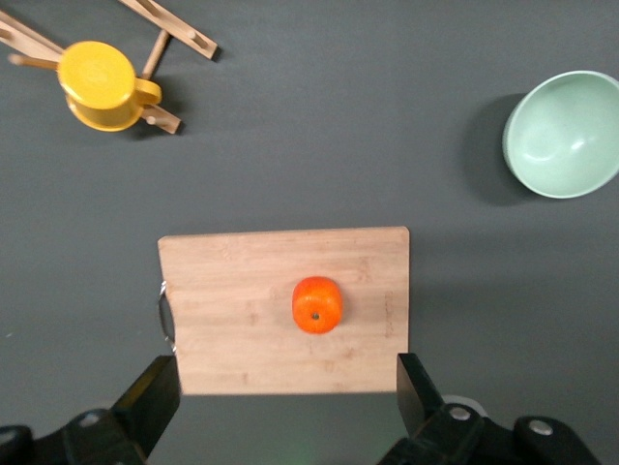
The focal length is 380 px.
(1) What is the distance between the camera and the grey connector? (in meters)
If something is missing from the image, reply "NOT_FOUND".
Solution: NOT_FOUND
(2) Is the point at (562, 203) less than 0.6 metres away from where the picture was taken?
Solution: Yes
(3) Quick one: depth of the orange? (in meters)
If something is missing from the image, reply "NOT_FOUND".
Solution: 0.446
